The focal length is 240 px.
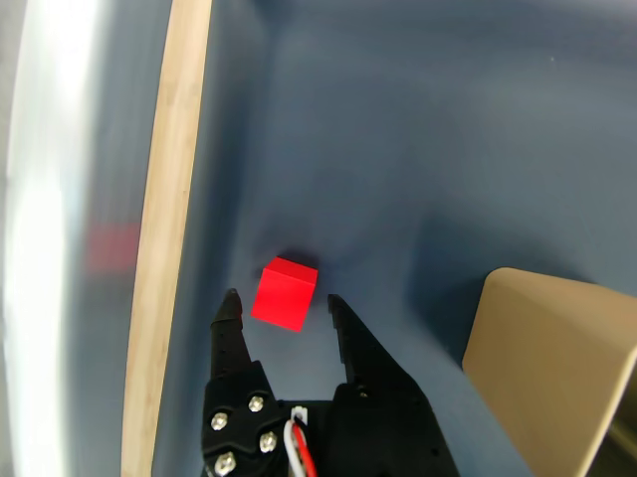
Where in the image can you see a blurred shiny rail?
(50, 230)

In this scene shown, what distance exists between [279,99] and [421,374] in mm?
196

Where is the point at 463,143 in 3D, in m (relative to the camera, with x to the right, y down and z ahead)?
(0.086, -0.053, 0.138)

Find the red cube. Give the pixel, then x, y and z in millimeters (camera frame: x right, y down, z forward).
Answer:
(285, 294), at (-14, 31, 132)

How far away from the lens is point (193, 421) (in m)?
0.181

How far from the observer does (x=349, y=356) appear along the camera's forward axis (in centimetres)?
9.5

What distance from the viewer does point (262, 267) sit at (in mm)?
162

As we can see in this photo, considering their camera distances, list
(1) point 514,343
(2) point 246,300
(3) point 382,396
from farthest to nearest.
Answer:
(2) point 246,300 > (1) point 514,343 > (3) point 382,396

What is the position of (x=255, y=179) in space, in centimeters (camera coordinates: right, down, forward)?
(-3.5, -3.7, 15.3)

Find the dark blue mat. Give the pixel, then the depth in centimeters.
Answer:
(448, 129), 13.7 centimeters

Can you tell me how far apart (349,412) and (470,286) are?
0.386 feet

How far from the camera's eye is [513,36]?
0.418ft

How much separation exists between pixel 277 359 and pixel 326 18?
211 millimetres

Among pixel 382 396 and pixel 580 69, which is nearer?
pixel 382 396

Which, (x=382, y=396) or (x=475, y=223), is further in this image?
(x=475, y=223)

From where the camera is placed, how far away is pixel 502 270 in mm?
144

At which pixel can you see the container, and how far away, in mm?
(557, 368), 92 mm

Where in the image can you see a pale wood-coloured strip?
[169, 199]

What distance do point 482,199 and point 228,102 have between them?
15.9cm

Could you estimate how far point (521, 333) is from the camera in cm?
11.4

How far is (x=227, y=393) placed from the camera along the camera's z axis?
80mm

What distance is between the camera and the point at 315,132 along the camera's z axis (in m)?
0.144
